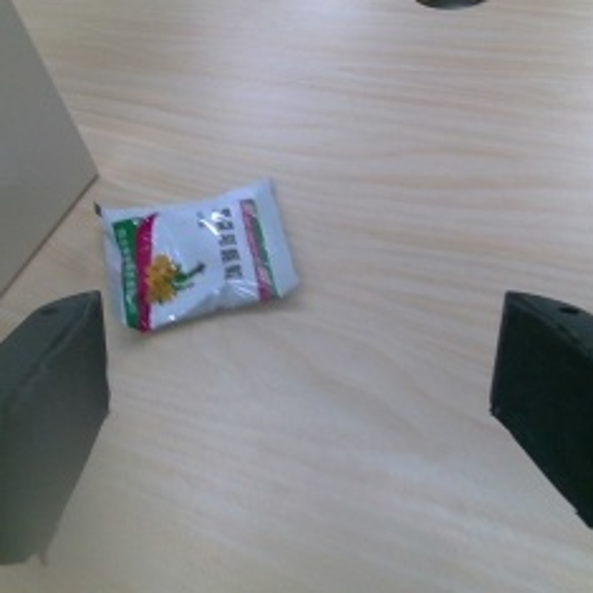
What's the distance from my viewpoint to the sachet? Tell me briefly.
=> The camera is 22.5 cm from the sachet.
What width must the gripper clear to close on the sachet? Tell me briefly.
=> Something like 7.7 cm.
